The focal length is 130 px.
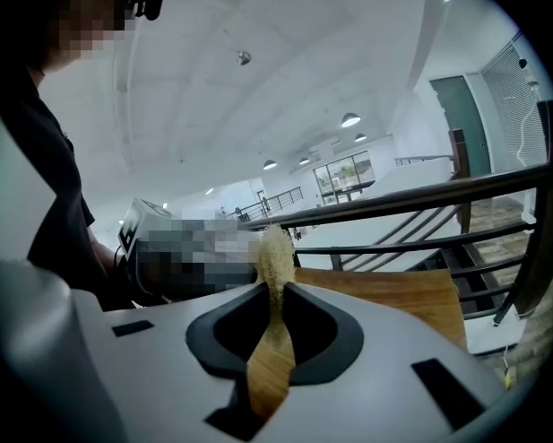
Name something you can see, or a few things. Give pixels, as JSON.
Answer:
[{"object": "scrub brush", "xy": [271, 349]}]

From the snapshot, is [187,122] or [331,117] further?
[331,117]

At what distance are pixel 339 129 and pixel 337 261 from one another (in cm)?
519.8

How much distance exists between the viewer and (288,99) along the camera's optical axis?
2895 mm

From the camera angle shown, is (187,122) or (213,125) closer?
(187,122)

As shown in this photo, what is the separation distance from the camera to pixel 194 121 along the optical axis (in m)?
2.570

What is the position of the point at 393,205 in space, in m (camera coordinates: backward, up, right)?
(-0.412, 0.056, 0.435)

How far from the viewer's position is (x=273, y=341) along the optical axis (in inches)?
4.12

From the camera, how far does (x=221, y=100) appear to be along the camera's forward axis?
7.599 ft

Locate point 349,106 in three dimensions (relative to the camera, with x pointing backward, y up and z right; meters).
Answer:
(-3.376, 3.873, 2.458)

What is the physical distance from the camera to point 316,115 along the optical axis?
375.8cm

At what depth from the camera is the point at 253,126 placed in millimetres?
3682

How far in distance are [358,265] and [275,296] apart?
264.3 centimetres

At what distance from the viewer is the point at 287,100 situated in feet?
9.599

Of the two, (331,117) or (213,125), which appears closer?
(213,125)

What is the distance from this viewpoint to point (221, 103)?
7.857 feet

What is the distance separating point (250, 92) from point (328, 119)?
315.9 cm

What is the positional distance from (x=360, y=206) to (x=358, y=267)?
7.236ft
